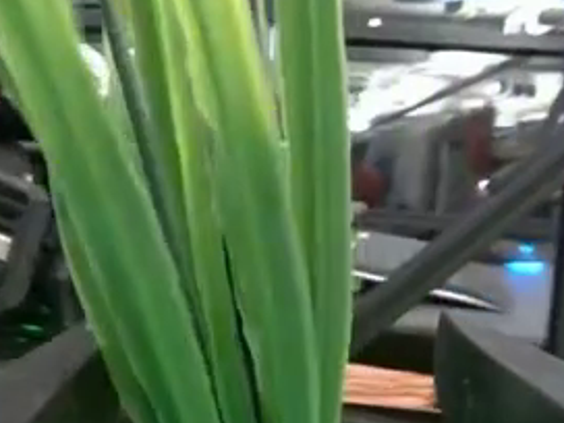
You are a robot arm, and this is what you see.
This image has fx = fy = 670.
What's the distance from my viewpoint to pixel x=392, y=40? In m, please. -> approximately 3.160m
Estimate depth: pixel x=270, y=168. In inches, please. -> approximately 3.1in
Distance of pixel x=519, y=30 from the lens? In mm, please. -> approximately 3125mm
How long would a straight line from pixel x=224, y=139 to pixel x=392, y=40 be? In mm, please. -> approximately 3221mm
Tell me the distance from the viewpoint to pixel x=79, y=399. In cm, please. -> approximately 7.2cm
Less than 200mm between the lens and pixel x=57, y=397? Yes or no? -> yes
